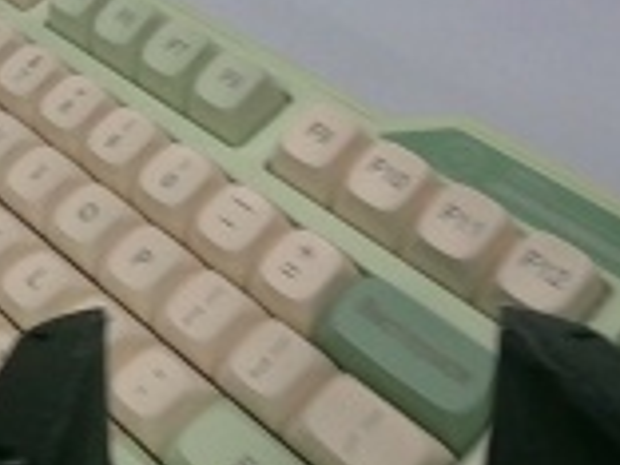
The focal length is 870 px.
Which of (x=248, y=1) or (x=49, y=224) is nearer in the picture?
(x=49, y=224)

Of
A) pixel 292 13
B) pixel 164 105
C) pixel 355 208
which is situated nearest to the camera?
pixel 355 208

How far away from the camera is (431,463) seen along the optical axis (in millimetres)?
151

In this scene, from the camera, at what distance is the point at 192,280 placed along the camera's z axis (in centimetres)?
17.8

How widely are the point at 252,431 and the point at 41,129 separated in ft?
0.326

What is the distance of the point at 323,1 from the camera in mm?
283

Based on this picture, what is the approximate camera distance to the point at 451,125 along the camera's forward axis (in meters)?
0.204

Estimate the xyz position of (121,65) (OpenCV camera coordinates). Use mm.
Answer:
(-49, -42, 222)

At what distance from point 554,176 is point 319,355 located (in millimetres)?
66

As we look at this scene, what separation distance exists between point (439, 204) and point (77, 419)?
0.364 feet

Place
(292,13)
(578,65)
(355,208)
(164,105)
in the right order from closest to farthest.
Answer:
(355,208)
(164,105)
(578,65)
(292,13)

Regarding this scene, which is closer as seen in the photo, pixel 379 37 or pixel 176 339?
pixel 176 339

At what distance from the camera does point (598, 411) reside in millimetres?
81

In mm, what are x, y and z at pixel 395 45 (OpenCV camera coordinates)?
(24, -55, 267)

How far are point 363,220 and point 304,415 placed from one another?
47 mm

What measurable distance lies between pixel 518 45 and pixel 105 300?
0.150m

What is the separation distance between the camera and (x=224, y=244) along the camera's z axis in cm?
18.0

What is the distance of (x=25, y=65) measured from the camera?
219mm

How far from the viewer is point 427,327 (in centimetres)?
16.3

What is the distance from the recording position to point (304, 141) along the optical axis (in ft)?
0.631

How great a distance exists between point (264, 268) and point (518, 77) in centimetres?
11.6

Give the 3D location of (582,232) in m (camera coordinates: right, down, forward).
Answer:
(0.054, 0.000, 0.181)

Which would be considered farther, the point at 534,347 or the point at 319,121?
the point at 319,121
